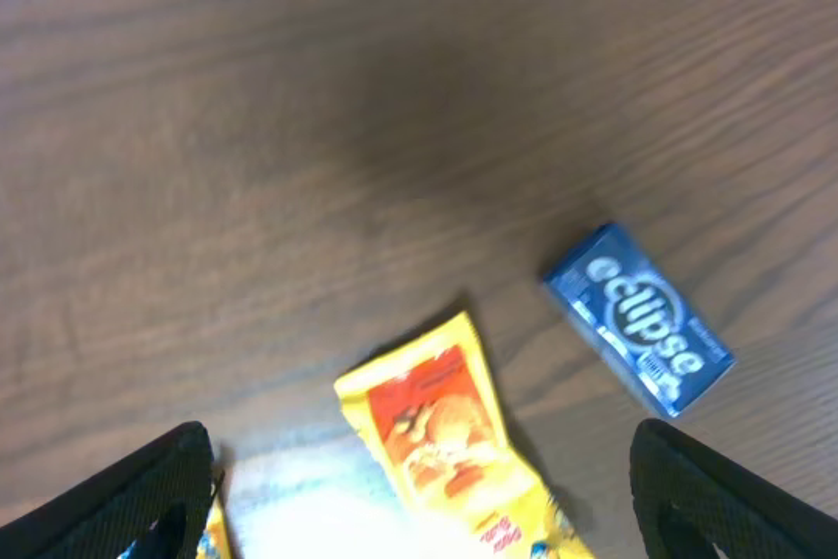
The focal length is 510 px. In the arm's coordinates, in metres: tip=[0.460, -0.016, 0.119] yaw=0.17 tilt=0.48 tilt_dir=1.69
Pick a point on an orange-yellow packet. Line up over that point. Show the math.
Orange-yellow packet: at (450, 420)
Spot straight below the gripper: (407, 376)
Offset right in the picture ≈ 0.018 m
Offset up in the picture ≈ -0.016 m
Picture right, in the arm's axes = (cos(yaw), sin(yaw)) = (cos(0.17), sin(0.17)) = (0.986, 0.169)
Picture up, in the arm's axes = (-sin(yaw), cos(yaw)) = (-0.169, 0.986)
Move = offset right × picture right + offset up × picture up = 0.018 × (0.986, 0.169) + (-0.016) × (-0.169, 0.986) = (0.020, -0.013) m
New position = tip + move = (0.460, -0.016) + (0.020, -0.013) = (0.480, -0.029) m
Distance to move = √(0.020² + (-0.013)²) = 0.024 m
Already lined up (within 0.02 m)? 0.024 ≥ 0.02, so no
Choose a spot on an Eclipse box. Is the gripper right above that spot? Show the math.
Eclipse box: at (640, 317)
Spot straight below the gripper: (407, 376)
Offset right in the picture ≈ 0.094 m
Offset up in the picture ≈ 0.024 m
Picture right, in the arm's axes = (cos(yaw), sin(yaw)) = (cos(0.17), sin(0.17)) = (0.986, 0.169)
Picture up, in the arm's axes = (-sin(yaw), cos(yaw)) = (-0.169, 0.986)
Move = offset right × picture right + offset up × picture up = 0.094 × (0.986, 0.169) + 0.024 × (-0.169, 0.986) = (0.089, 0.040) m
New position = tip + move = (0.460, -0.016) + (0.089, 0.040) = (0.549, 0.024) m
Distance to move = √(0.089² + 0.040²) = 0.098 m
Lined up (within 0.02 m)? 0.098 ≥ 0.02, so no
